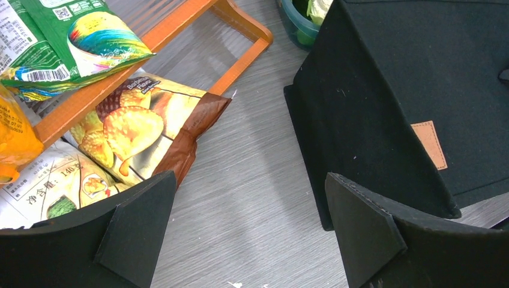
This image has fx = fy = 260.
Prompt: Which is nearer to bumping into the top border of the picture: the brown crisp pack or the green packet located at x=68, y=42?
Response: the green packet

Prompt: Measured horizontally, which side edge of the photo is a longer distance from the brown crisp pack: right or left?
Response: right

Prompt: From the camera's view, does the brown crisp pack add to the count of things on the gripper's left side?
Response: yes

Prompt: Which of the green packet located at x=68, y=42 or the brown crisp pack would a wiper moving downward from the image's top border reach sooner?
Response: the green packet

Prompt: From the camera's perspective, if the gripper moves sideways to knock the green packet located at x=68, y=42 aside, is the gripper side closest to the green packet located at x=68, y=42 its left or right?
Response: left

